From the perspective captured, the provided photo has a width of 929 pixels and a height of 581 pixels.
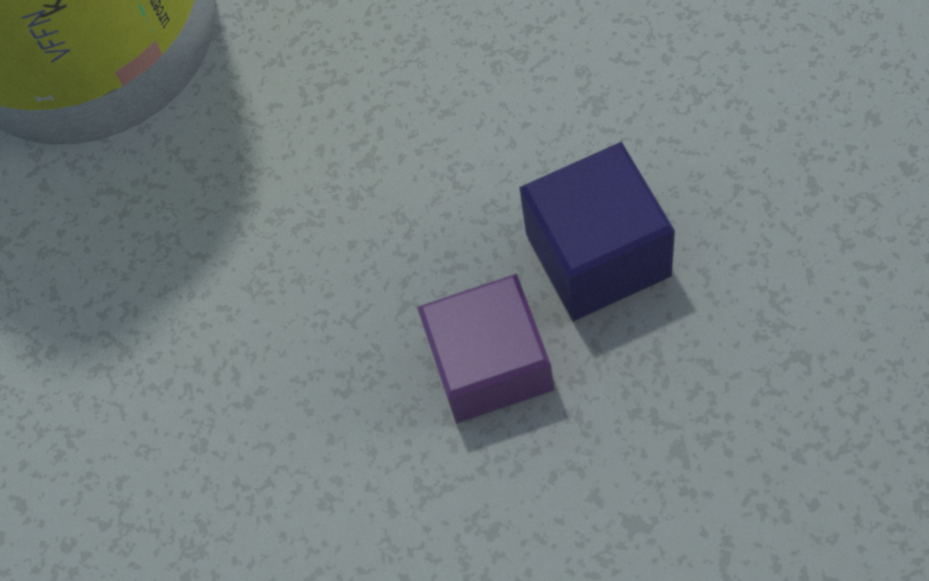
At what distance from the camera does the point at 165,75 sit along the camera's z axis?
315 millimetres

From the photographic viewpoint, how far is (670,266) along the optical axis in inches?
11.17

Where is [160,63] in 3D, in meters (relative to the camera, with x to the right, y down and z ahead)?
(-0.069, -0.052, 0.312)

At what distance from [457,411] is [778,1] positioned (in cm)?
12.5

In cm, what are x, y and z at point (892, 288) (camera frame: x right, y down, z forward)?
(8.9, 0.0, 28.3)

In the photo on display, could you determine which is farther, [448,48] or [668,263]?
[448,48]

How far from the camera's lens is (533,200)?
0.274m

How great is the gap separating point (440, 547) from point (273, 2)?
142mm

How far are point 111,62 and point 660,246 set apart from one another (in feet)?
0.416

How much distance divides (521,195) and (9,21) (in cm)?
11.0

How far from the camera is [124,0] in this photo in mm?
290

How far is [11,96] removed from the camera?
0.303 metres

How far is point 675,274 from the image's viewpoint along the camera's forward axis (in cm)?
29.0

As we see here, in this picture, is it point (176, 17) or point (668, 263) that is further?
point (176, 17)

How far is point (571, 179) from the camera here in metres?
0.276

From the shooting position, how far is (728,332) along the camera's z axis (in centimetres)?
28.3

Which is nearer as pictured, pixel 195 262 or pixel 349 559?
pixel 349 559
